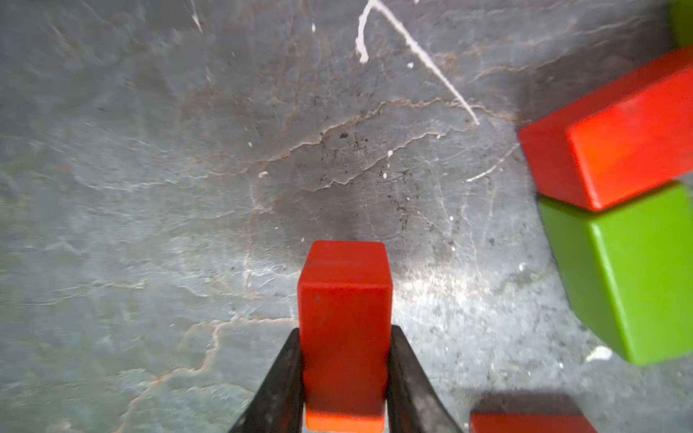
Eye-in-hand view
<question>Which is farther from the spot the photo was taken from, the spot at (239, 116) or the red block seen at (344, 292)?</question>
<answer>The spot at (239, 116).</answer>
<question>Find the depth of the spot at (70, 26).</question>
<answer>11.5 cm.</answer>
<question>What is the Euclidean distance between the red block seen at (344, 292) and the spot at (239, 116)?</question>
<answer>9.1 cm.</answer>
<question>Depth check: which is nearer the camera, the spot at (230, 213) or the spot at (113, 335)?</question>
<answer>The spot at (230, 213).</answer>
